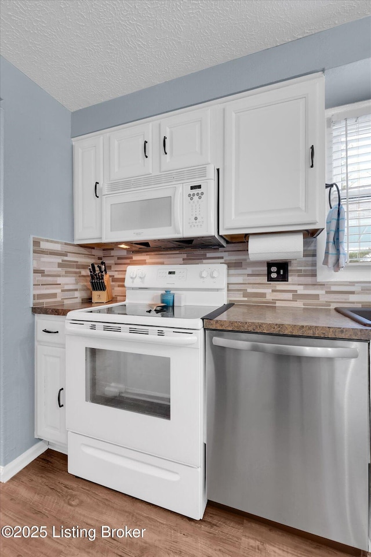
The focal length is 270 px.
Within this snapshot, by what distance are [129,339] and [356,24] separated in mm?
1934

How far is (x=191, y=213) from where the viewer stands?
5.22ft

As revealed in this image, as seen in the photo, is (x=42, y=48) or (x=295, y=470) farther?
(x=42, y=48)

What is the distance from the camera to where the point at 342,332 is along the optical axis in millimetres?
1060

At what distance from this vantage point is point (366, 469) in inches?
41.8

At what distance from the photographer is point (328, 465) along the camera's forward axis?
1101 millimetres

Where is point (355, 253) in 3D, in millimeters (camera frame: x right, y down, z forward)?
(1044, -151, 1635)

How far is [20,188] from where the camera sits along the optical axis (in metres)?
1.65

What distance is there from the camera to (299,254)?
5.13ft

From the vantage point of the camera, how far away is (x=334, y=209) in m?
1.59

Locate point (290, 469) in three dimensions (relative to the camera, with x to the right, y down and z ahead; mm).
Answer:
(454, 826, 1155)

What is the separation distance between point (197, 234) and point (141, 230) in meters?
0.40

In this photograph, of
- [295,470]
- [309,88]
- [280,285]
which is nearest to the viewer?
[295,470]

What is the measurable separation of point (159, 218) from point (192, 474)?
1392mm

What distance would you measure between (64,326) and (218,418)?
105cm

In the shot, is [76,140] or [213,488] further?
[76,140]

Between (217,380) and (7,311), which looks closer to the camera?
(217,380)

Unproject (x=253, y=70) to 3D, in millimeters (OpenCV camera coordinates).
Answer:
(386, -1187, 1521)

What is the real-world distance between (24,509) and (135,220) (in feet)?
5.46

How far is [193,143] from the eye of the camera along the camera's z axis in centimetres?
165

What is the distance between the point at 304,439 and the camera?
44.6 inches

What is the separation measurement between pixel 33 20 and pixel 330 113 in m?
1.73

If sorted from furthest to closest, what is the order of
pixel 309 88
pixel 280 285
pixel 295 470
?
1. pixel 280 285
2. pixel 309 88
3. pixel 295 470
